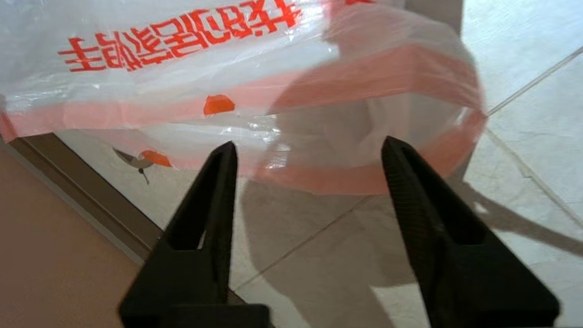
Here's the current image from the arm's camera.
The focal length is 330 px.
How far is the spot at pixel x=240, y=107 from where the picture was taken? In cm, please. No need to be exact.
22
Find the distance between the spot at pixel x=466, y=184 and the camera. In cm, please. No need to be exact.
23
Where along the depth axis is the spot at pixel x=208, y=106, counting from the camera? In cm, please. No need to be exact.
23
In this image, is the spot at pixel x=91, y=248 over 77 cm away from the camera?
no
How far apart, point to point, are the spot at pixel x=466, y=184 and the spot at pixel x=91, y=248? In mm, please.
343
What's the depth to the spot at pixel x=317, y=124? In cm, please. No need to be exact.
24
